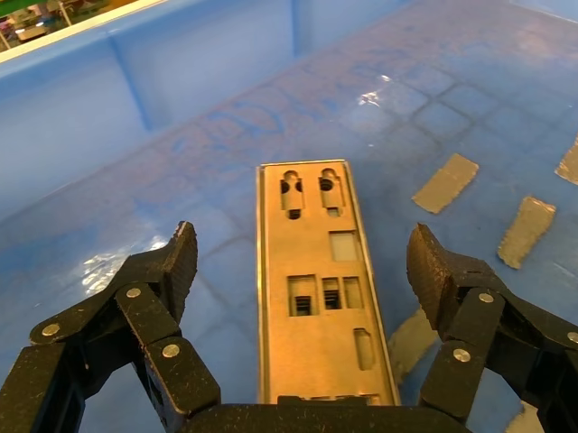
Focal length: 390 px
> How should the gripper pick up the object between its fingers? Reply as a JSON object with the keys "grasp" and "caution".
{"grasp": "Close the fingers on the two long side edges, near the middle of its length.", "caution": "Keep the fingertips out of the cut-outs and squeeze just firmly enough to stop the smooth surface slipping."}
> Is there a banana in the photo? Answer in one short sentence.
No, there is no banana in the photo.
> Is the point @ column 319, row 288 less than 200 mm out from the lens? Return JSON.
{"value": true}
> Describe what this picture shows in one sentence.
A black two-fingered gripper is positioned around a flat, gold-coloured metal piece with cut-outs, which lies in a blue plastic container with several strips of greyish tape on its floor.
